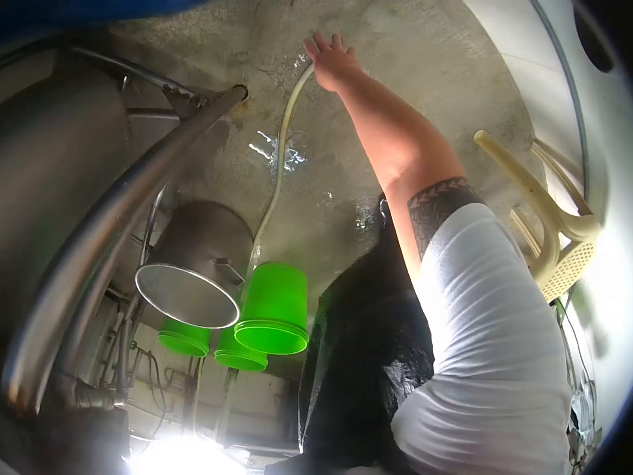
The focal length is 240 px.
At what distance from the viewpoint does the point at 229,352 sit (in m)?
1.09

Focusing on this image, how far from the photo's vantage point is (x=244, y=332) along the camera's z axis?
95.8 cm

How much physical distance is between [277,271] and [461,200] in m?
0.91

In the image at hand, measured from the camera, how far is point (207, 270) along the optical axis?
2.077ft

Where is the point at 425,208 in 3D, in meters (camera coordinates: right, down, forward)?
(0.095, -0.025, 0.197)

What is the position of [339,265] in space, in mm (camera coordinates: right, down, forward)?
(95, 115, 1017)

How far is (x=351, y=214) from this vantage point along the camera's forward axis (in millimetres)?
822

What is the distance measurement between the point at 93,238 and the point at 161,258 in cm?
52.8

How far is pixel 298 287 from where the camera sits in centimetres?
101.7

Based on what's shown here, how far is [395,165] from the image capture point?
0.815 ft

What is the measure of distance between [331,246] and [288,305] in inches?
11.58

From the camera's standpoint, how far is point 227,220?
0.81 meters

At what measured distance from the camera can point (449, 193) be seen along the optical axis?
0.611 feet

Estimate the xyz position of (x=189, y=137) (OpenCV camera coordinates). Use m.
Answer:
(-0.188, -0.154, 0.311)

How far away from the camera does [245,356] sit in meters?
1.12
